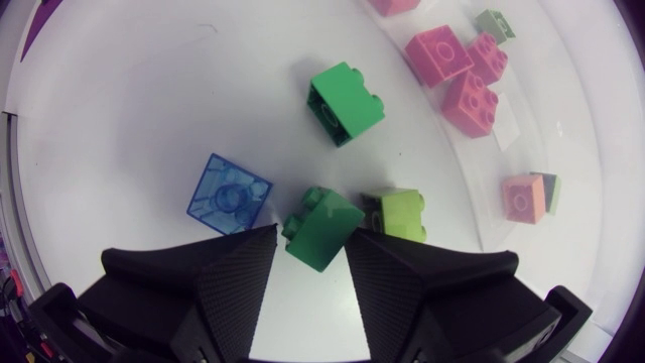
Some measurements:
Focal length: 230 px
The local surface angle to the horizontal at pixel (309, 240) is 3°.
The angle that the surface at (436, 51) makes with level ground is 1°.
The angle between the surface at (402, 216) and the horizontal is 1°.
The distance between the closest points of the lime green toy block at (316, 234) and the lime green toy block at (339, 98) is 2 cm.
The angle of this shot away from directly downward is 7°.
